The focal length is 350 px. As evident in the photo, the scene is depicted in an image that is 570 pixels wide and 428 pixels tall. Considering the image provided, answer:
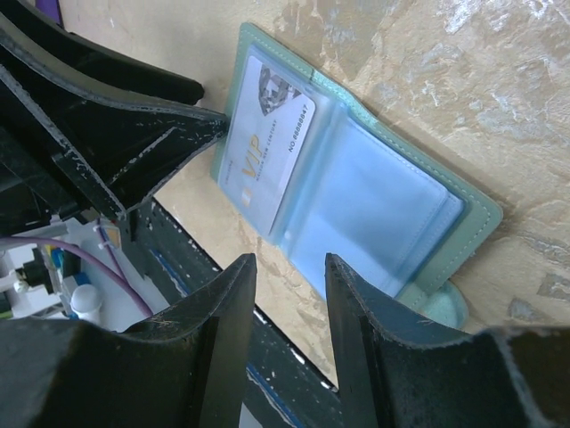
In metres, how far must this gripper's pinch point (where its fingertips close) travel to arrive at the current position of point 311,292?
0.070

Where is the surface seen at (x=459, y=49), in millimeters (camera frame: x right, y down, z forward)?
(57, -58, 118)

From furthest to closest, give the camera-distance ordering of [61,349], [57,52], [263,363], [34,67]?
[263,363] → [57,52] → [34,67] → [61,349]

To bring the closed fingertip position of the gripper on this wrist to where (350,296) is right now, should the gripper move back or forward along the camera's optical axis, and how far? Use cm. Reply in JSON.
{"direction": "back", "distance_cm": 5.3}

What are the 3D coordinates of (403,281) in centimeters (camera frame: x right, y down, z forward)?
(4.8, 2.6, 15.0)

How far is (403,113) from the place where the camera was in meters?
0.139

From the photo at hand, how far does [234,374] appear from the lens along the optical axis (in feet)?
0.325

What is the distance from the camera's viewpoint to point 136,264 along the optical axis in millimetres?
428

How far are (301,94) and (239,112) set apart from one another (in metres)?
0.051

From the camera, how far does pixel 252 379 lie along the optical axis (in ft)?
0.950

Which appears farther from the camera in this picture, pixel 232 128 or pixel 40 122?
pixel 232 128

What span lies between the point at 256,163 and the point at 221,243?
98 mm

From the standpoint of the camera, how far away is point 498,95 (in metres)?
0.114

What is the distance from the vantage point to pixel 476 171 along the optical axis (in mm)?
126

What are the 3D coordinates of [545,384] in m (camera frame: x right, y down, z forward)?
(0.022, 0.014, 0.030)

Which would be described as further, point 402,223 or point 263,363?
point 263,363

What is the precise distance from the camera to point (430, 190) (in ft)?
0.423

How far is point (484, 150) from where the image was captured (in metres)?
0.122

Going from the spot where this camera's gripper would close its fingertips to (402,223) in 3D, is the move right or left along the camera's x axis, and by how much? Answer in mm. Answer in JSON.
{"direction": "right", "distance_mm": 46}

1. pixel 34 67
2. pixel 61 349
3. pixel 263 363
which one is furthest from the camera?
pixel 263 363

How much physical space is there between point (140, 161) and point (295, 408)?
0.666 ft

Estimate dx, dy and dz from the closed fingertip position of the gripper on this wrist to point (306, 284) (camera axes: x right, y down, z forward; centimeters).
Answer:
(1.0, 2.2, 6.5)

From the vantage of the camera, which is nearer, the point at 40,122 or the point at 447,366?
the point at 447,366

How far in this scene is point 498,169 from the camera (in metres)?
0.120

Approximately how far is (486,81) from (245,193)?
14.0 cm

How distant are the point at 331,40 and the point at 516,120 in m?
0.083

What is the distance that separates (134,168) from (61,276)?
64.2 cm
